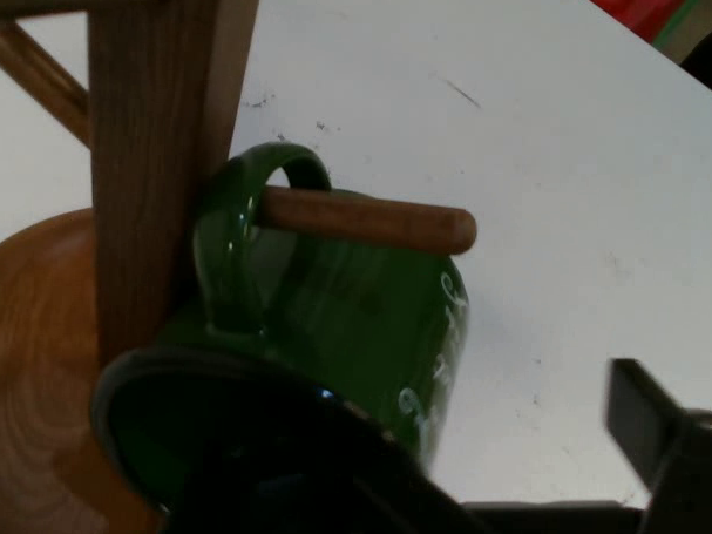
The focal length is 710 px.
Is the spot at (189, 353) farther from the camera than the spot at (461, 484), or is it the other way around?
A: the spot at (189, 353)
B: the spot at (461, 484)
B

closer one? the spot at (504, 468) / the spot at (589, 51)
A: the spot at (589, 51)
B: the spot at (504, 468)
B

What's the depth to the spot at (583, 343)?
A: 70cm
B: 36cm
B

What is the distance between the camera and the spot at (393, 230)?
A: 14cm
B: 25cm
A

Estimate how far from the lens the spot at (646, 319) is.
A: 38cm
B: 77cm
A

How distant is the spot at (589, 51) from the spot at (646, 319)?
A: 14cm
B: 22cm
B

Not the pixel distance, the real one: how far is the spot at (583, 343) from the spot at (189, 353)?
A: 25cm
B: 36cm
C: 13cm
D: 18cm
A

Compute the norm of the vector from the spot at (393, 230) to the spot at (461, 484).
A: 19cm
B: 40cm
A

